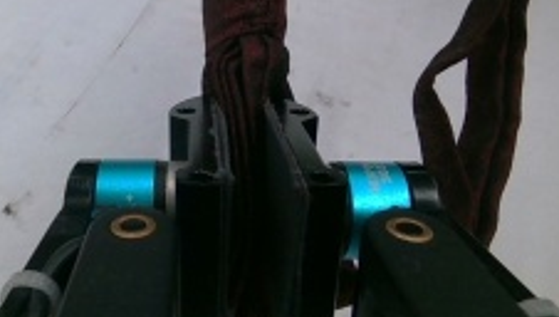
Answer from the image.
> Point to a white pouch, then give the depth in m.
There isn't a white pouch in this view.
